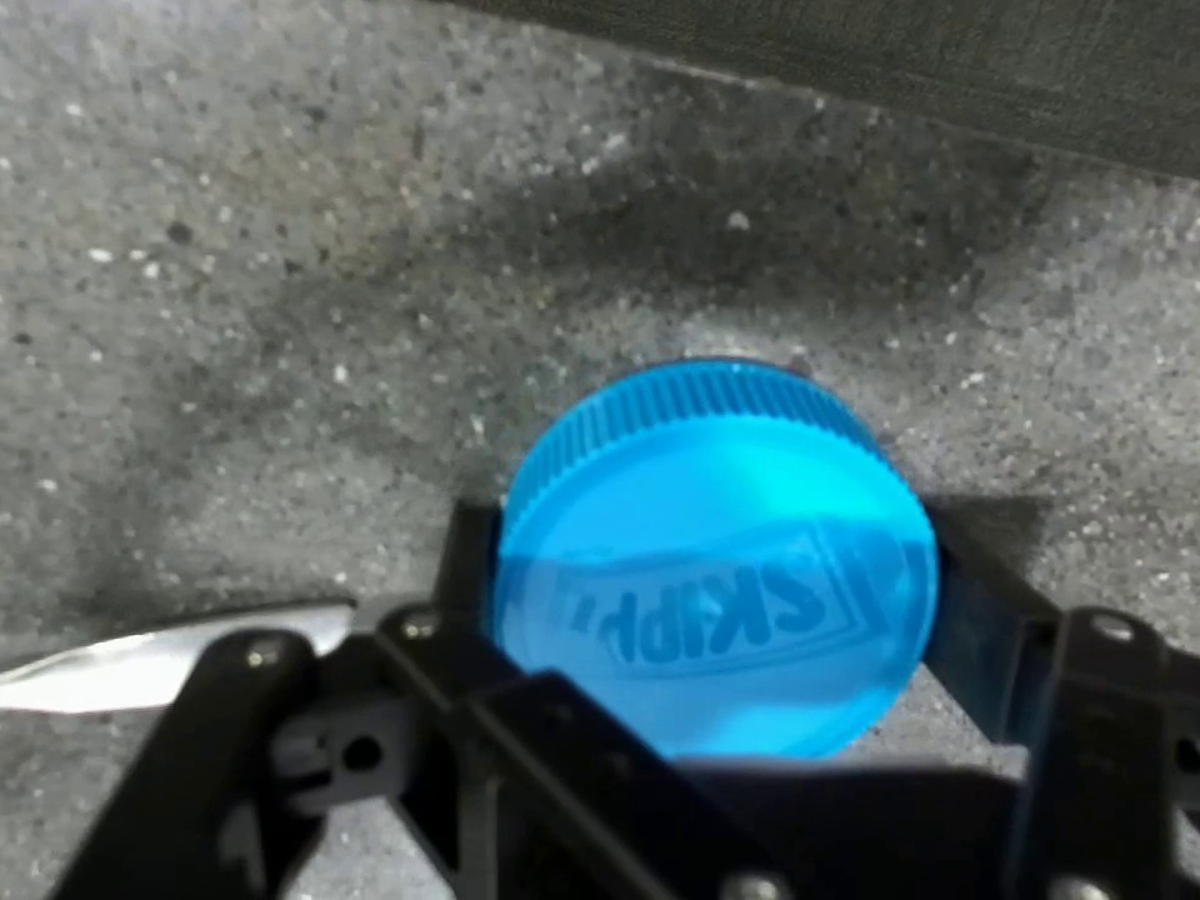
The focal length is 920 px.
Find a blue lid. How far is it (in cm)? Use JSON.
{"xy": [718, 585], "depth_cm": 14.0}
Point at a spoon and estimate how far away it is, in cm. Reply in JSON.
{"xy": [123, 673], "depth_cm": 16.5}
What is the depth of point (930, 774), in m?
0.096
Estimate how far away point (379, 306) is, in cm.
14.2
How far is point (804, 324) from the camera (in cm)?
14.5
